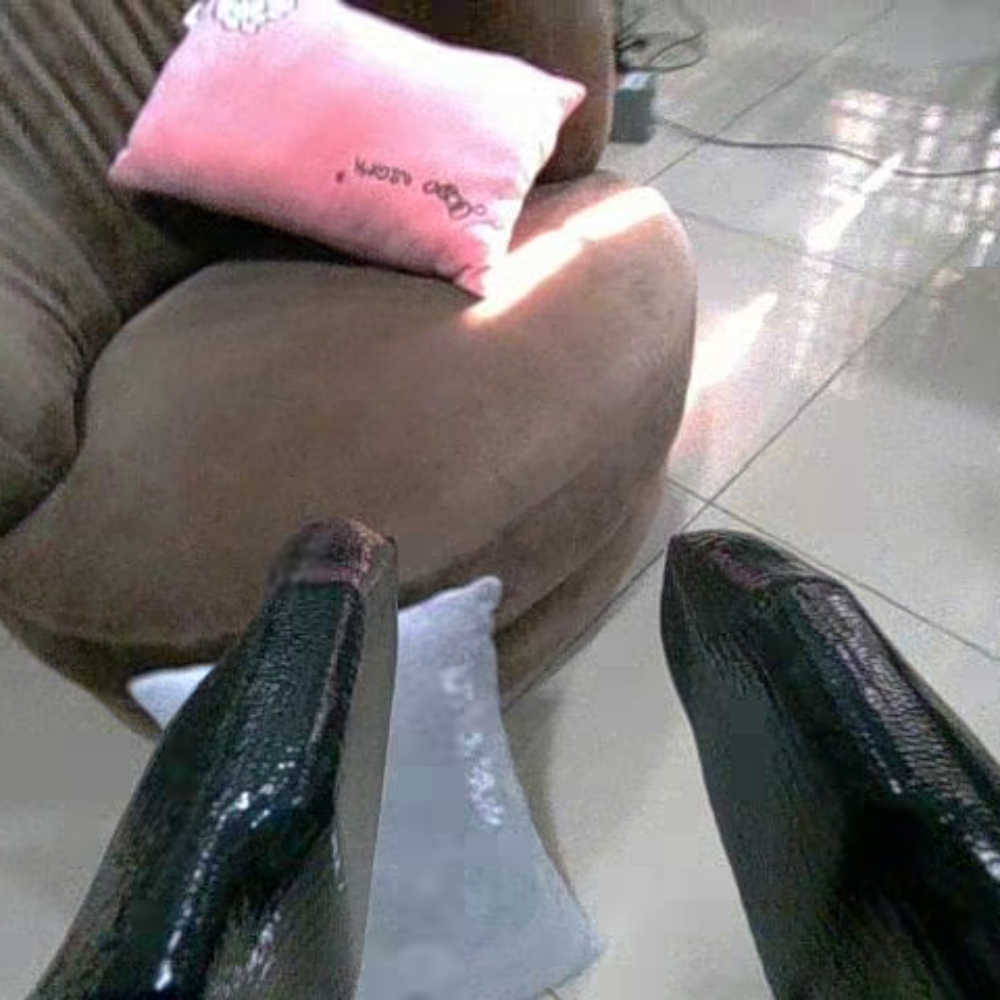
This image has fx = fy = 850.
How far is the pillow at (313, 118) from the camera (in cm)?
78.2
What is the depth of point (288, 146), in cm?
74.8
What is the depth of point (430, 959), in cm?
60.9
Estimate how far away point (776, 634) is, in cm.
7.1
